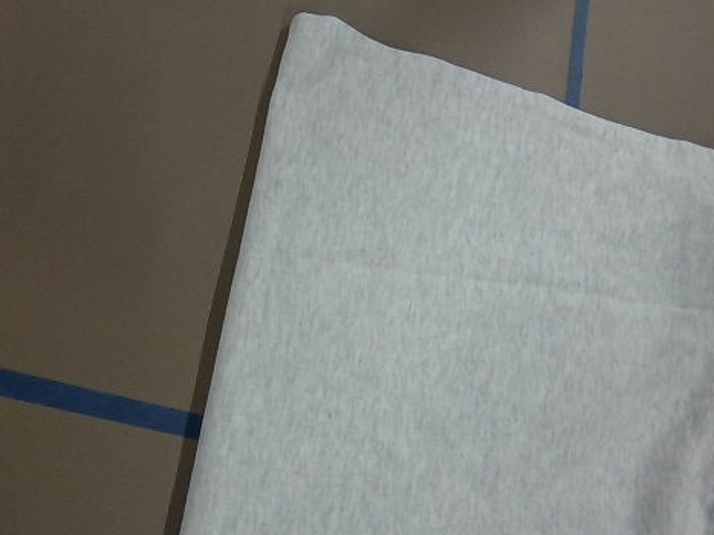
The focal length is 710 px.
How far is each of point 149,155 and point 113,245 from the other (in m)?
0.04

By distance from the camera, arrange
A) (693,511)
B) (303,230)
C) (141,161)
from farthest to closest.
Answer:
(693,511), (303,230), (141,161)

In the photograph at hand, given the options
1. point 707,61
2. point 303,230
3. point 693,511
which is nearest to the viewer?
point 303,230

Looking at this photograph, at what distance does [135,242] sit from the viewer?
0.29 meters

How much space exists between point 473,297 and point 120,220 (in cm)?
17.3

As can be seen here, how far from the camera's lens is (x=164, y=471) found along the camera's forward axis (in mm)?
281

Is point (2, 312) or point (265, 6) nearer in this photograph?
point (2, 312)

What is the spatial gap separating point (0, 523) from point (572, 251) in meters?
0.30

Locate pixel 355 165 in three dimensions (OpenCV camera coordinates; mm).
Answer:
(-1, -49, 345)

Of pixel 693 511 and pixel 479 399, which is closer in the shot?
pixel 479 399

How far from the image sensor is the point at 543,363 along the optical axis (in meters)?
0.37

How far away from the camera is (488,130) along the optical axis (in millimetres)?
381

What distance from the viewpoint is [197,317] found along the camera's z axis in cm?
29.8

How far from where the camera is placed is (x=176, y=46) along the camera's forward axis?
31.7 centimetres

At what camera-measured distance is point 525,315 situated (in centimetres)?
36.8

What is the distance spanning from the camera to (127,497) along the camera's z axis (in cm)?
27.3

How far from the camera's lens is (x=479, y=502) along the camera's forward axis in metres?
0.33

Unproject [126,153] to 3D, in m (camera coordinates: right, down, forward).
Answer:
(-0.099, -0.049, 0.298)

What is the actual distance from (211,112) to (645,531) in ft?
0.96

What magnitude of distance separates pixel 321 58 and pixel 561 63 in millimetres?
153

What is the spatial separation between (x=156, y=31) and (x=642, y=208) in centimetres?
28.3

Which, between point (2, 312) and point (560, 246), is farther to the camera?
point (560, 246)

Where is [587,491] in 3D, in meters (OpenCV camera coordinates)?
(0.112, 0.109, 0.358)
